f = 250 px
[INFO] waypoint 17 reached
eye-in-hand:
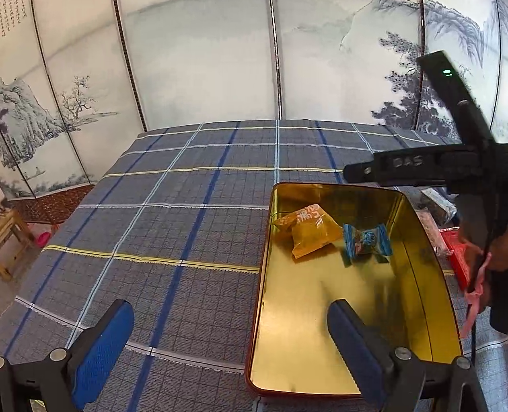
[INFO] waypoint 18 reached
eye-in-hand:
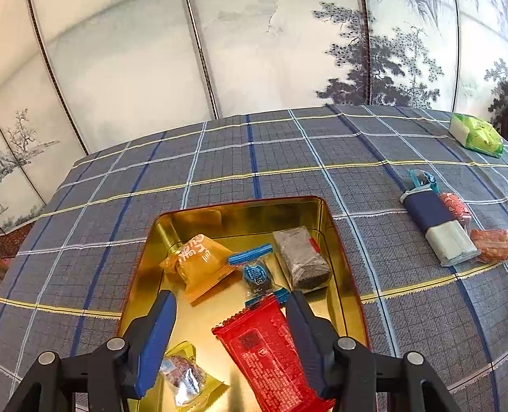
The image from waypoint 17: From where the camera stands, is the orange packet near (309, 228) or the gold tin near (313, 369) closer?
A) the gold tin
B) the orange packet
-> A
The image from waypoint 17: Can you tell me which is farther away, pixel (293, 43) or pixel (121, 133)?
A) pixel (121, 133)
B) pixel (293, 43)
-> A
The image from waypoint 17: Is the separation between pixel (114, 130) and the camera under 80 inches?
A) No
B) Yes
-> B
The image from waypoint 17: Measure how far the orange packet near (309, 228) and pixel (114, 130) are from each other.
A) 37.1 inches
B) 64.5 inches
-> A
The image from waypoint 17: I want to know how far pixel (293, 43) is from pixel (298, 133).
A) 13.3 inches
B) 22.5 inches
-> A
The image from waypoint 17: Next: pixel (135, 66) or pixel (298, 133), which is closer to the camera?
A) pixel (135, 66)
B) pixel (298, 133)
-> B
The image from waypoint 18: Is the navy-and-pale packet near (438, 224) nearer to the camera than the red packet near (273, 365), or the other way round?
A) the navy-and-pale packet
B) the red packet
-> B
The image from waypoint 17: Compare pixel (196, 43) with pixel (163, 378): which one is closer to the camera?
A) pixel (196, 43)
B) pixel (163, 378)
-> B
